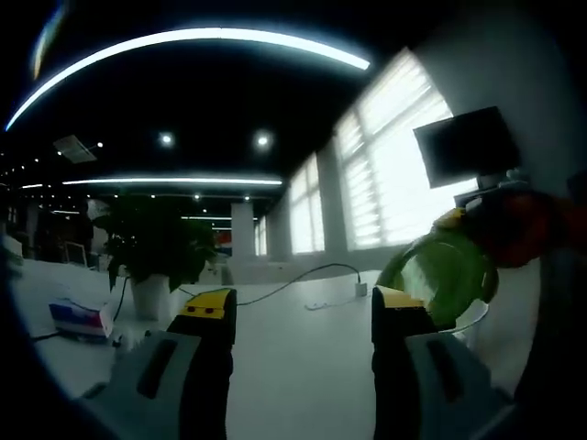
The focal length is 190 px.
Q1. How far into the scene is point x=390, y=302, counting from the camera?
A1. 0.3 feet

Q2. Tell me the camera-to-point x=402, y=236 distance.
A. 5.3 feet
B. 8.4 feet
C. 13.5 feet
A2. A

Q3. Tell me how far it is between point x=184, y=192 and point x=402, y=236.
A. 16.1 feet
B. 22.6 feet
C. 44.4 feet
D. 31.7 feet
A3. A

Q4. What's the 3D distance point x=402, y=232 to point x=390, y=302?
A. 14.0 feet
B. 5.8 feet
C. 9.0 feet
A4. B

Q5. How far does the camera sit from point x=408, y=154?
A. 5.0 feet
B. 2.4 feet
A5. A

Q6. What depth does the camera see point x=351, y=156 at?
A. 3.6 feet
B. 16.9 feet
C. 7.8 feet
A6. C

